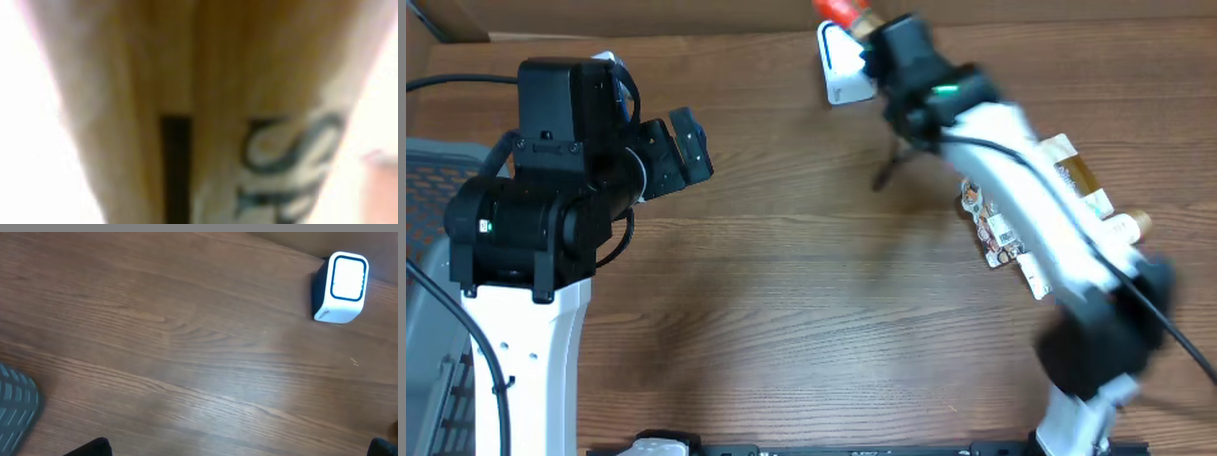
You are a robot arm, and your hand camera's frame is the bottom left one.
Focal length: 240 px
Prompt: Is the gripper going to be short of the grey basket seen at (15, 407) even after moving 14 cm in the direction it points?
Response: Yep

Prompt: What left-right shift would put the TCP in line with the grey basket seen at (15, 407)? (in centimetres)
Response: 29.6 cm left

